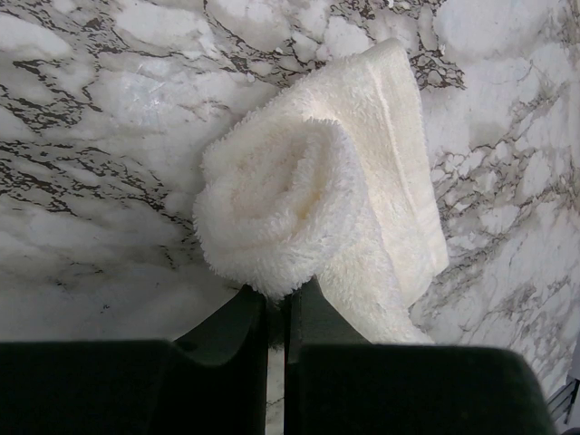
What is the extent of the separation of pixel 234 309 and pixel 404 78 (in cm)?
10.6

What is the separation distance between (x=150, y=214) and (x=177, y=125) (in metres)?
0.032

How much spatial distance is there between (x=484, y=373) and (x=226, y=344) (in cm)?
5.2

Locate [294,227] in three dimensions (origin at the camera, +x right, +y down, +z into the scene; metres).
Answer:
(0.002, 0.003, 0.115)

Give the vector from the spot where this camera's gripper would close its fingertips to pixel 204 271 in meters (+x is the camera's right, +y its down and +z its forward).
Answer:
(-0.031, 0.001, 0.009)

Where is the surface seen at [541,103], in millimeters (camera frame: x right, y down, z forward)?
(220, -100, 336)

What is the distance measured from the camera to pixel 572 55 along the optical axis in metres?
0.359

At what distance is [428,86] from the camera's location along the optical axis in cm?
22.6

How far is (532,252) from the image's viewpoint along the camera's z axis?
1.325 feet

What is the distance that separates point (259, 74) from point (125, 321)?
0.105 m

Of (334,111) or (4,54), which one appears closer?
(4,54)

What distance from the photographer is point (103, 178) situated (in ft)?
0.416

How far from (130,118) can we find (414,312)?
0.222 m

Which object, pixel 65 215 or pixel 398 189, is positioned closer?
pixel 65 215

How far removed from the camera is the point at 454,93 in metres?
0.245

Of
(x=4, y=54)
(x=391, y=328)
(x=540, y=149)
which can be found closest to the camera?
(x=4, y=54)

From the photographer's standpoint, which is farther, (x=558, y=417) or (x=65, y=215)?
(x=558, y=417)

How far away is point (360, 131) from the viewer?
0.479 ft

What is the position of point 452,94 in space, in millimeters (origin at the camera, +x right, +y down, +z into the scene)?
(102, -77, 244)

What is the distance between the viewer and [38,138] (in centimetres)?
11.4

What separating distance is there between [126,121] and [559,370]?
2.455 ft

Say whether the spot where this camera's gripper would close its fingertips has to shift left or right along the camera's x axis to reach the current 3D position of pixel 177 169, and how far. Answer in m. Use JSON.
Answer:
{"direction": "left", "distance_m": 0.037}

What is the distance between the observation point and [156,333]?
150 mm

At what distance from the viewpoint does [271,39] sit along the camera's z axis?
0.155 metres

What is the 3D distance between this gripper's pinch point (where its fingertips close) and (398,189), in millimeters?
58

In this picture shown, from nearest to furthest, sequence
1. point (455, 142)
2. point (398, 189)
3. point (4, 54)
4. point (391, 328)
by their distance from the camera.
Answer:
point (4, 54) < point (391, 328) < point (398, 189) < point (455, 142)

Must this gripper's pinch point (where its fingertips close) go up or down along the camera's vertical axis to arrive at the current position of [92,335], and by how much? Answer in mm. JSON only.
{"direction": "down", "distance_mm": 20}
